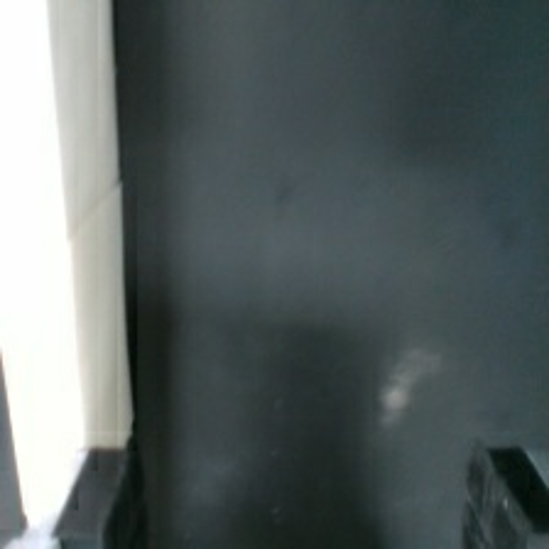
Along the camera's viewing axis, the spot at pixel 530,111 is 10.9 cm out.
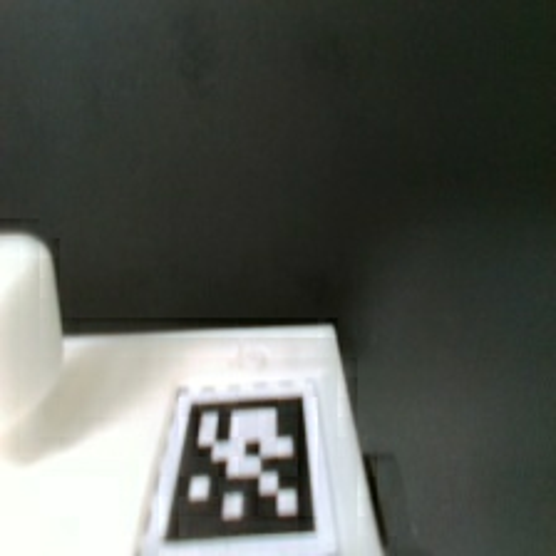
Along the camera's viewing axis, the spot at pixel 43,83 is 9.2 cm out.
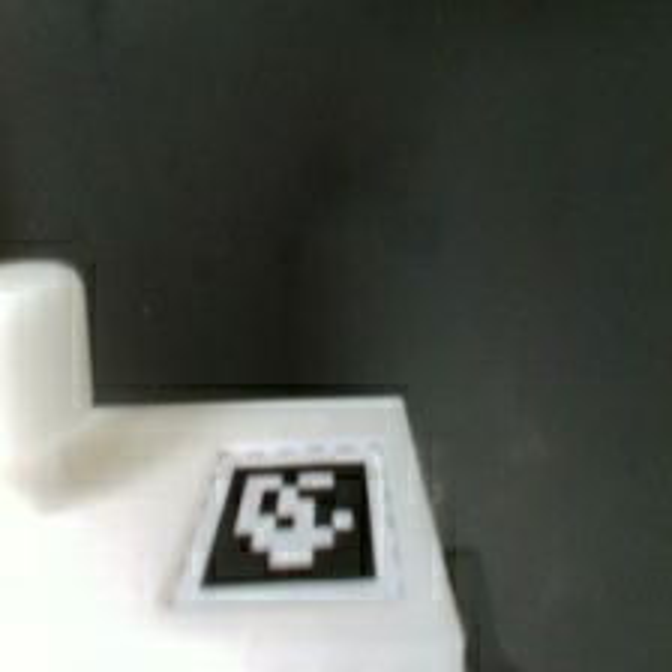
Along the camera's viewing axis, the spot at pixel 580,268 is 12.9 cm out.
